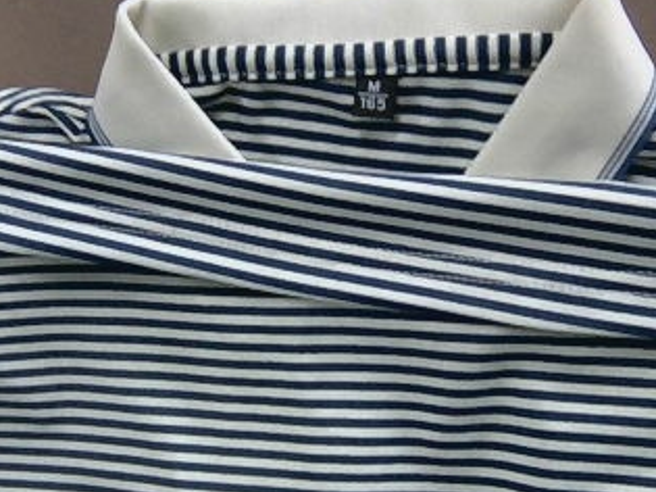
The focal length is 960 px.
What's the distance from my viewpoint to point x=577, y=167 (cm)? 29.1
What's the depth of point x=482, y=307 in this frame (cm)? 29.5
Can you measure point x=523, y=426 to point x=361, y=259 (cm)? 7.3
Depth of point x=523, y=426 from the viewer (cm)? 29.7
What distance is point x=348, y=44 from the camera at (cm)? 31.5
